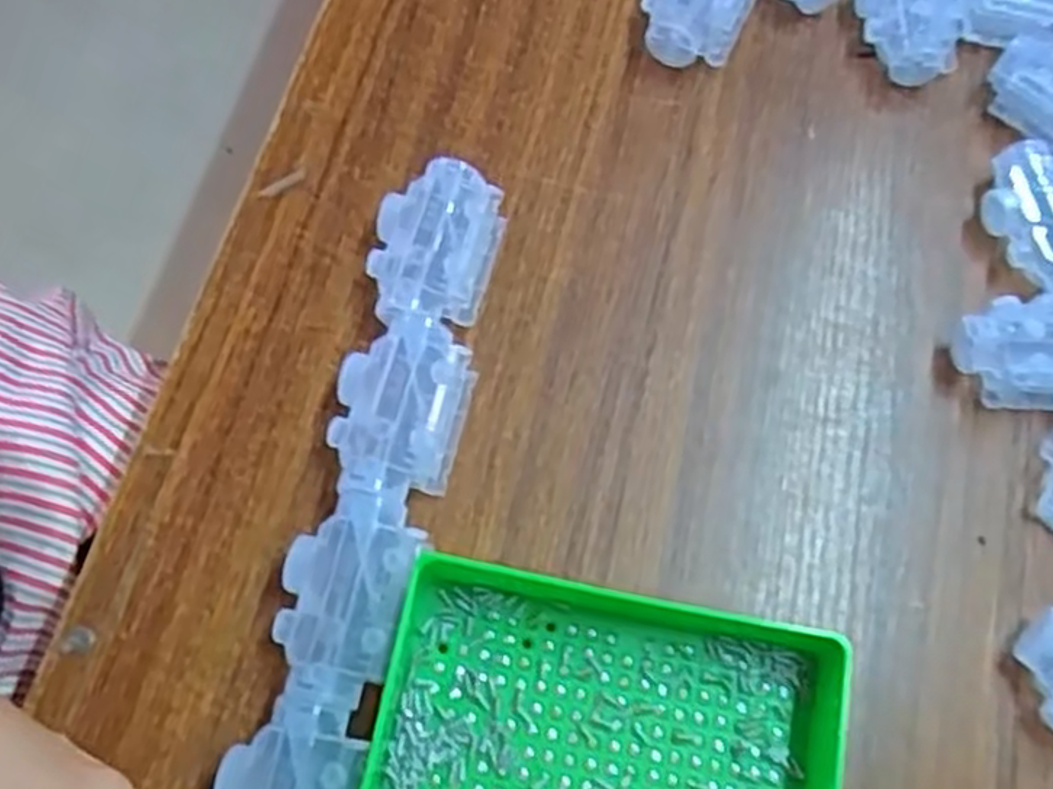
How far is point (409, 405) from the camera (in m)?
0.345
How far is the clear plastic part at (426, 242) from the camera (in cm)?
38.2
